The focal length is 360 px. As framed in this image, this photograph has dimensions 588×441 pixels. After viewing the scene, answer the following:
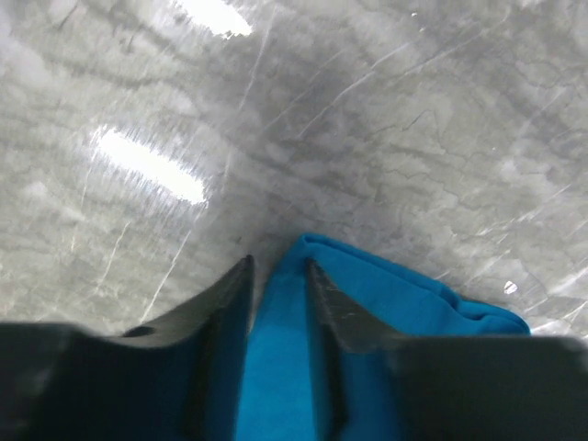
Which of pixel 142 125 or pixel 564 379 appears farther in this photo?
pixel 142 125

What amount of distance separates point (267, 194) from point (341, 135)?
3.6cm

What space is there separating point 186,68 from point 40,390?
113 mm

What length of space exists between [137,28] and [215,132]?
0.133 feet

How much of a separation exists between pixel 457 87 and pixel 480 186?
41 mm

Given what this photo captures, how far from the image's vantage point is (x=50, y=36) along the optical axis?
0.115 meters

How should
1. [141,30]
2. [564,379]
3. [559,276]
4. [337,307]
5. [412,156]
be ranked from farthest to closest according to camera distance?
[559,276], [412,156], [141,30], [337,307], [564,379]

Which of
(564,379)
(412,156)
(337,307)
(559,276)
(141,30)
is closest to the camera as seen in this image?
(564,379)

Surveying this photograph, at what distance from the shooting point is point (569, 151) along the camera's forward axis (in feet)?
0.467

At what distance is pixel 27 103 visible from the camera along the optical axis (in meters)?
0.122

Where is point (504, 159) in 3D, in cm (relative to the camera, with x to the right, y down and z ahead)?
(8.5, -2.5, 14.2)

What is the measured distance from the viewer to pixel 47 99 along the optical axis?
4.80 inches

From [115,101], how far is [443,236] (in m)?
0.138

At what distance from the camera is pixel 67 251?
0.144 m

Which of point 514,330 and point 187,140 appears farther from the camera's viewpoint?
point 514,330

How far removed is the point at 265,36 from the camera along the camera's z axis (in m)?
0.119

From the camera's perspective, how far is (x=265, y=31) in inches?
4.67

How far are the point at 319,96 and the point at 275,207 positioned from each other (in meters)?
0.045

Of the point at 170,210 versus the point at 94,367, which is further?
the point at 170,210

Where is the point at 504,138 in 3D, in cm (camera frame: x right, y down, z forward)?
(8.3, -3.3, 13.9)

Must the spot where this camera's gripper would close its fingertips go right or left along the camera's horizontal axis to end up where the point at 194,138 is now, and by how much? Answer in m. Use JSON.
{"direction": "left", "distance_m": 0.030}

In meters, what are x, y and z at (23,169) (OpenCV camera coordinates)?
(-0.099, -0.020, 0.131)

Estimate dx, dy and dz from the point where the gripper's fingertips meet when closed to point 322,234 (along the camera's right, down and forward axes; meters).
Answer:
(0.018, -0.013, 0.000)

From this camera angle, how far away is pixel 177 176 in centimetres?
13.5

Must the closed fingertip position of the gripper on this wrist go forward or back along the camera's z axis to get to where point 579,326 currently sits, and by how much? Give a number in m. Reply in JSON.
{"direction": "forward", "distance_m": 0.031}

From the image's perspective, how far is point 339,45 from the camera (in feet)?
0.399

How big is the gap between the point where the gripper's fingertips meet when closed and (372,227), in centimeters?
4.2
